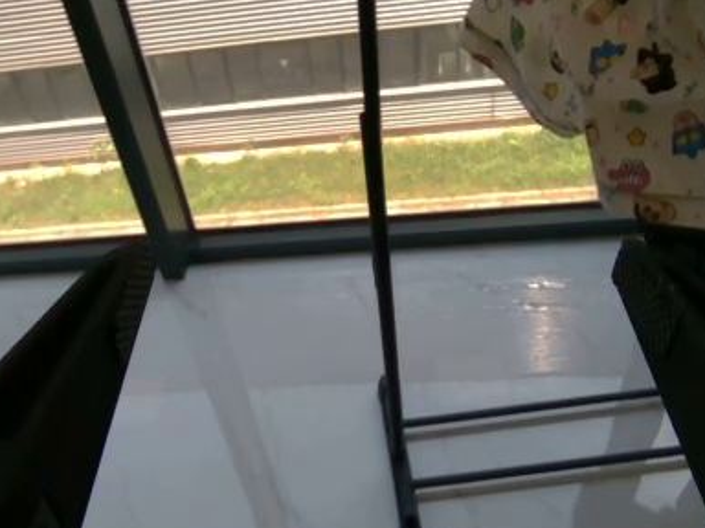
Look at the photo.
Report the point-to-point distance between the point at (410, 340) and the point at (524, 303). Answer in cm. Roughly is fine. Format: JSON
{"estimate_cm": 22}
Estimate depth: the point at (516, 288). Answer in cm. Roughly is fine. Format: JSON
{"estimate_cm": 112}
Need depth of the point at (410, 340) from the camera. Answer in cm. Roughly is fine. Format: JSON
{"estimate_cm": 107}
